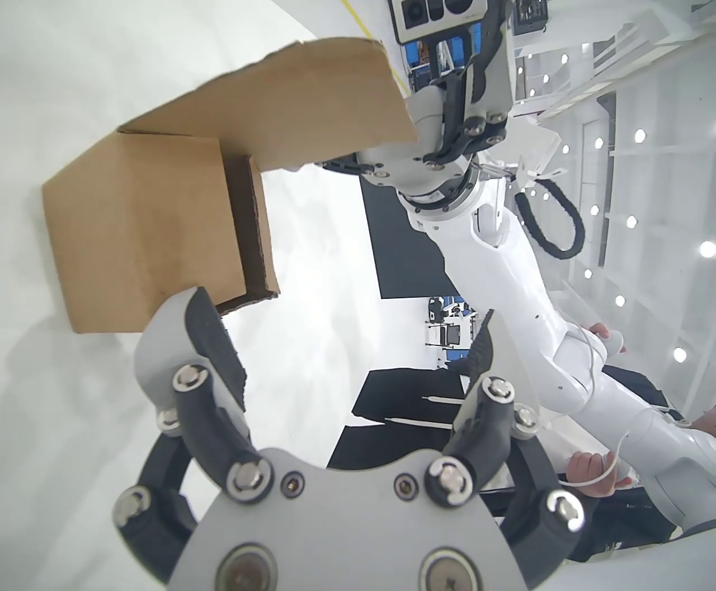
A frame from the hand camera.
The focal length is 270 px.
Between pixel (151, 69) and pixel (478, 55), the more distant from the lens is pixel (151, 69).
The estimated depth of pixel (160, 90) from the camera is 19 centimetres.
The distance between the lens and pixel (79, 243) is 11 centimetres.
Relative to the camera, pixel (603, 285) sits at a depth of 542 centimetres.
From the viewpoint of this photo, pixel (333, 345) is 42 centimetres away.
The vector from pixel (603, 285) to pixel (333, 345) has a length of 741 centimetres.
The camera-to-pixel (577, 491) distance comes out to 49 centimetres.
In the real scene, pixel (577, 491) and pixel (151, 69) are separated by 88 centimetres, point to point.
